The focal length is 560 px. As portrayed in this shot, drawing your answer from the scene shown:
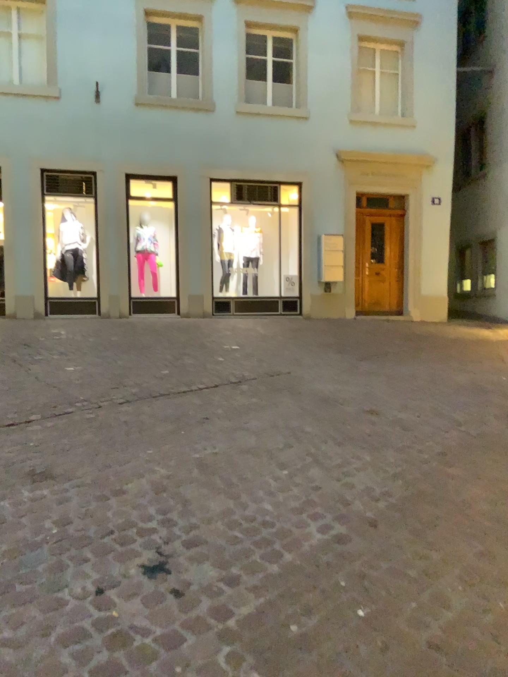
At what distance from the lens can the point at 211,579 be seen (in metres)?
2.11

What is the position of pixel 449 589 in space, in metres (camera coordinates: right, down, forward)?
(0.73, 0.96, 2.07)

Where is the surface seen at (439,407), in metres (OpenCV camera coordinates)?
(1.50, 0.61, 4.50)

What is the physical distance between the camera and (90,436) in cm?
358

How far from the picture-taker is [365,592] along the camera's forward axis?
2045 millimetres

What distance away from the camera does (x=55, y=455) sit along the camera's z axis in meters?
3.25

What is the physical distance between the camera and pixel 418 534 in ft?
8.13

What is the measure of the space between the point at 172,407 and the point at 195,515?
1.72m

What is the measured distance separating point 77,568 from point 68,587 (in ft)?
0.39

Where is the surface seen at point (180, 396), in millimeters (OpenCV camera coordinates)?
(-593, 533, 4531)

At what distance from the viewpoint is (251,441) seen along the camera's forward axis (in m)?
3.58

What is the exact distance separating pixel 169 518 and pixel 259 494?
50cm

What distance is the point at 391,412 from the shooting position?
431 cm

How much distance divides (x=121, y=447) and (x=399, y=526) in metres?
1.71

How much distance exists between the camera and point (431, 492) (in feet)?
9.57

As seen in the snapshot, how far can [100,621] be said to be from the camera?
186 cm

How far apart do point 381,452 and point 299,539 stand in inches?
48.2
